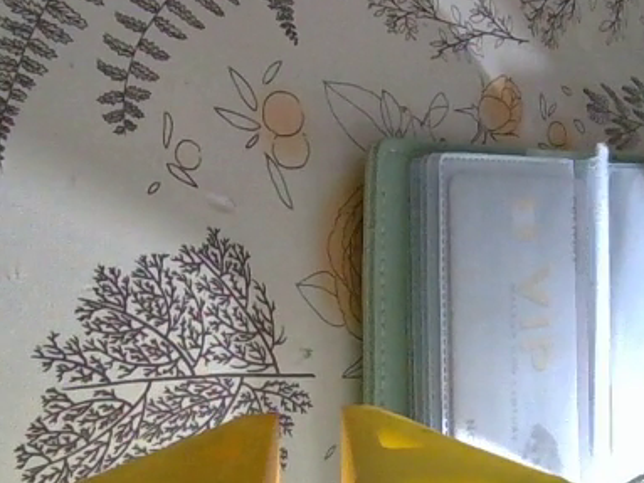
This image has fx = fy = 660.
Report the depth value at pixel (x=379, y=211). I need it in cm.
I'd say 14.5cm.
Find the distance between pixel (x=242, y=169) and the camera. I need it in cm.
Pixel (x=242, y=169) sits about 13.7cm away.
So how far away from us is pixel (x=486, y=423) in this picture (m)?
About 0.160m from the camera.
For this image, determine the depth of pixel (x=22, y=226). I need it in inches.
I'd say 4.4in.
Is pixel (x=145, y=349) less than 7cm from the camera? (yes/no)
no
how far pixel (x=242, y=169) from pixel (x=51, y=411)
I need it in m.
Around 0.059m.
